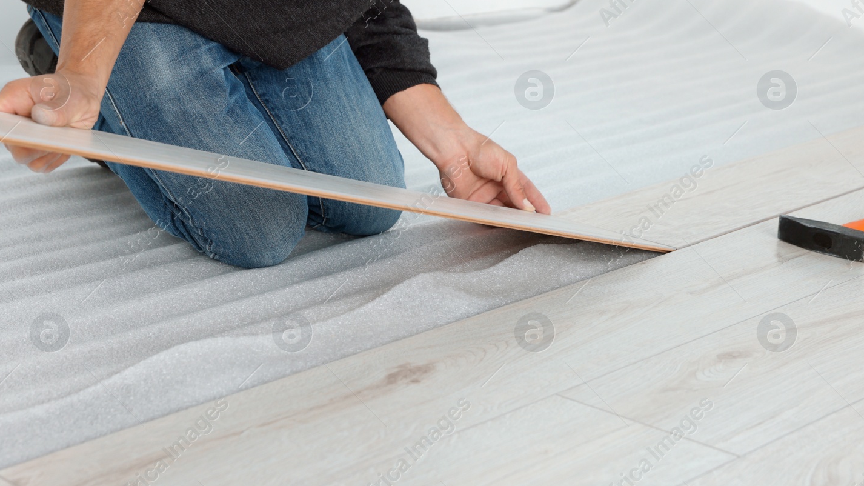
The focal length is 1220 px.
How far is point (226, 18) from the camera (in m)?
1.442
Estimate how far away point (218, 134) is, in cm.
143.5
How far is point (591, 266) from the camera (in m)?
1.384
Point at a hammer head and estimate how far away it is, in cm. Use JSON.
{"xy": [828, 239], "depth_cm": 138.7}
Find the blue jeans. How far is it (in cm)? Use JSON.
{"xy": [252, 130], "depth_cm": 146.3}
